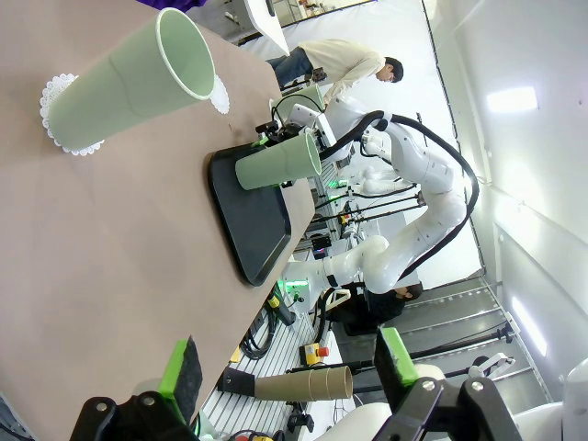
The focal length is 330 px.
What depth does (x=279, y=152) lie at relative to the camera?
62.1 cm

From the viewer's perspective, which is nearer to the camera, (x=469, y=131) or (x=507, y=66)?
(x=507, y=66)

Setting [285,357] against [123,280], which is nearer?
[123,280]

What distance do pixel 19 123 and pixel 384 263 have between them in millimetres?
999

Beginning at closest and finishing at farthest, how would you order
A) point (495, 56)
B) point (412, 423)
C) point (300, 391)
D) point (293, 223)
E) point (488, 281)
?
1. point (412, 423)
2. point (300, 391)
3. point (293, 223)
4. point (495, 56)
5. point (488, 281)

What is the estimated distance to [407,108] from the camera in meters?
3.413

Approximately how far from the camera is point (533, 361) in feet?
10.220

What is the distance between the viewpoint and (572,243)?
7.676 ft

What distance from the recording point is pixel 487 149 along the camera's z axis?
3633mm

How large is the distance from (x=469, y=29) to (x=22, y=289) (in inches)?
171.90

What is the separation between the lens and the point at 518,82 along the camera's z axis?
8.408 feet

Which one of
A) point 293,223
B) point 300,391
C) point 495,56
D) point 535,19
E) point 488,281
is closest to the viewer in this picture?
point 300,391

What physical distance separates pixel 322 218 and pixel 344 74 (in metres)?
1.246

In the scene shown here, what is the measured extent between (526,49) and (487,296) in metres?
3.345

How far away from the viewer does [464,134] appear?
145.25 inches

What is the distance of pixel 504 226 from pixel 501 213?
0.562ft

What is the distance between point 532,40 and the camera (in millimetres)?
2102

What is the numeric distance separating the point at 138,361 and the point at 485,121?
429.3 cm

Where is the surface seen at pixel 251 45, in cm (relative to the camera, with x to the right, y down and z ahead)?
(-41.0, -177.3, 295.1)

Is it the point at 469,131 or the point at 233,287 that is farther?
the point at 469,131

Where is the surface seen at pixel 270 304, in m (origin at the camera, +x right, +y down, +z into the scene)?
(-0.069, 0.247, 1.009)

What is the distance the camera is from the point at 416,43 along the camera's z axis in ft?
10.367

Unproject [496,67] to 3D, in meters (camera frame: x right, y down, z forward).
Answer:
(2.217, -1.709, 2.852)
